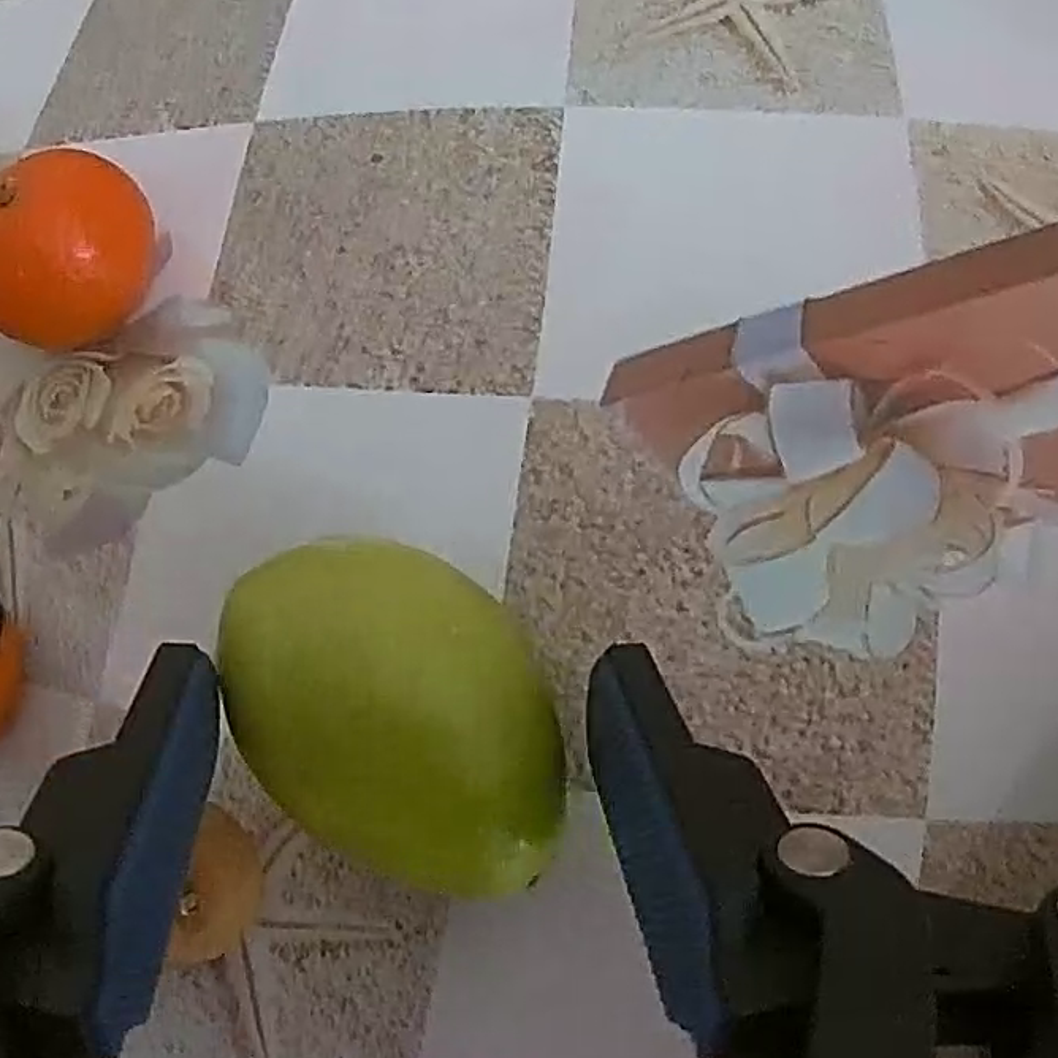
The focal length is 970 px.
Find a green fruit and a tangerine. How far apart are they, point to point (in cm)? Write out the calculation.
Green fruit: at (385, 700), depth: about 10.9 cm
Tangerine: at (60, 236), depth: about 16.9 cm
Offset in the image plane: about 8.9 cm
Depth offset = 16.9 - 10.9 = 6.0 cm
Straight-line distance = sqrt(offset in the image plane^2 + depth offset^2) = sqrt(8.9^2 + 6.0^2) = 10.7 cm
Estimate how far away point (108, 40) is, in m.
0.234
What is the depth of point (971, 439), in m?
0.133
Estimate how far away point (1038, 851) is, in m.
0.106
